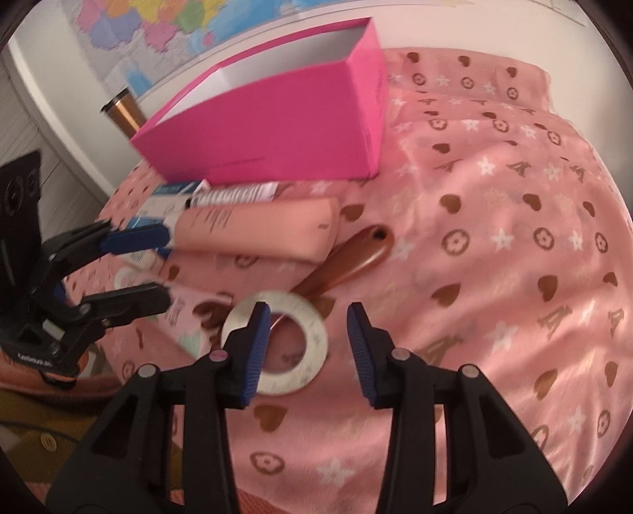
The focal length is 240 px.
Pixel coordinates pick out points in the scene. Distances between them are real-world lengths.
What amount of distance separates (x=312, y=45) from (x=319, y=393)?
0.423 metres

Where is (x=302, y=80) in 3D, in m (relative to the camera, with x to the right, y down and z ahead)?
(-0.003, -0.110, 0.132)

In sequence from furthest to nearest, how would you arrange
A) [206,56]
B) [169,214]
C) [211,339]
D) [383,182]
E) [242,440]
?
[206,56], [169,214], [383,182], [211,339], [242,440]

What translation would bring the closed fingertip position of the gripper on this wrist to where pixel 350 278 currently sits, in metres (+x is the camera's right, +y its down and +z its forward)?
(0.026, -0.018, 0.021)

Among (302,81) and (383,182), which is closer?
(302,81)

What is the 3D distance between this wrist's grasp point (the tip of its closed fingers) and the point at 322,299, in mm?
25

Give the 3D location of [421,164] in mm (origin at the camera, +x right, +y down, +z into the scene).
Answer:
(99, -72, 185)

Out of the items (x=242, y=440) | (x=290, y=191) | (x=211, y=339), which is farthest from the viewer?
(x=290, y=191)

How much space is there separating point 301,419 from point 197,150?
25.1cm

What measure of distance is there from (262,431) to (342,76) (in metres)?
0.212

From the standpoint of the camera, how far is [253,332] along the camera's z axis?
0.094 m

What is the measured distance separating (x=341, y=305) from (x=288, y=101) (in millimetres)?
143

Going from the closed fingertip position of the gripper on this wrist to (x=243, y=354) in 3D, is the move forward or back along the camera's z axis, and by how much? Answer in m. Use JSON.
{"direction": "back", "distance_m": 0.048}

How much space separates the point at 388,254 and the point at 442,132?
157mm

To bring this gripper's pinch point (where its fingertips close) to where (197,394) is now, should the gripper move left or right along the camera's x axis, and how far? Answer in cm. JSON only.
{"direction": "left", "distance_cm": 3.4}

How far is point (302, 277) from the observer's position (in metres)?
0.166

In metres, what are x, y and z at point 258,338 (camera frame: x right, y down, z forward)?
(-0.020, 0.037, 0.093)

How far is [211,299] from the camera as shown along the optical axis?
0.169 meters

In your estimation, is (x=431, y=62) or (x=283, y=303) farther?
(x=431, y=62)

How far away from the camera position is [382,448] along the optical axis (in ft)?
0.282

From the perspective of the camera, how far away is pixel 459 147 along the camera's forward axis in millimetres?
185

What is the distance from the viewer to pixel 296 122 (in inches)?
6.57

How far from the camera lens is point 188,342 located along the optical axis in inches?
6.01

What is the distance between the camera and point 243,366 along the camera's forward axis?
75mm

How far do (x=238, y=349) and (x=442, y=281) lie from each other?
11.7 cm

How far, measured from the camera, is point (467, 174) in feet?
0.530

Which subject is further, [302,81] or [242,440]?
[302,81]
